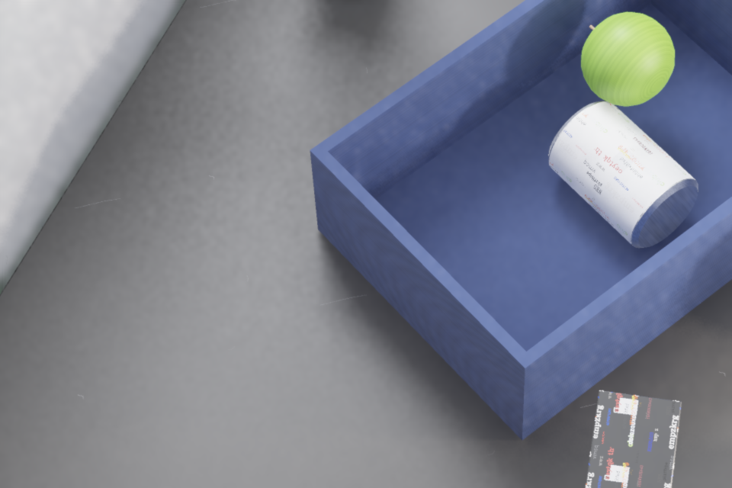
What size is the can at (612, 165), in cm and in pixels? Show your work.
Physical size ≈ 12.6 cm
Endpoints: (566, 122), (678, 225)
Apparent size = √((678 - 566)² + (225 - 122)²) = 152 px
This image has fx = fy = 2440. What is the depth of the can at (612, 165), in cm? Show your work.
Distance = focal length · physical size / apparent size = 2440 · 12.6 / 152 = 202.3 cm
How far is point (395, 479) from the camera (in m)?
1.926
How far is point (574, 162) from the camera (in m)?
2.005
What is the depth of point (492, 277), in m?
2.016
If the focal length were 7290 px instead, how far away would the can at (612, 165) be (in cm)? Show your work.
Distance = focal length · physical size / apparent size = 7290 · 12.6 / 152 = 604.3 cm
